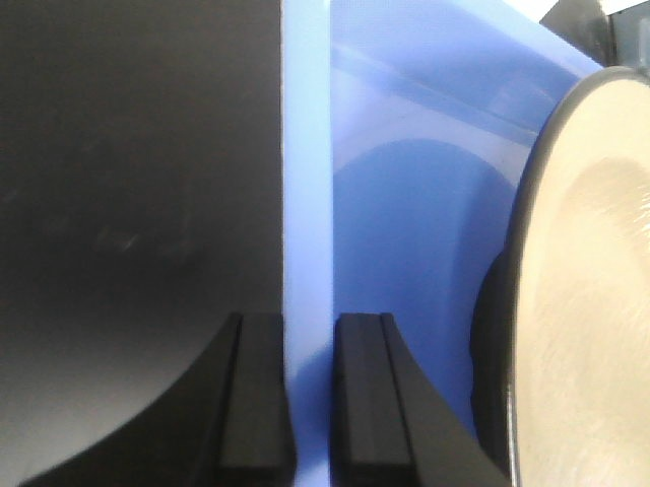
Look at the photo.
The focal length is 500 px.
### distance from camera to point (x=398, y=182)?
8.7 inches

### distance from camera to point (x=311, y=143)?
4.4 inches

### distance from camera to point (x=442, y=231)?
8.8 inches

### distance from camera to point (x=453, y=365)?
8.4 inches

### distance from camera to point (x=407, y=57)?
7.9 inches

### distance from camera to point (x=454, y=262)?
8.8 inches

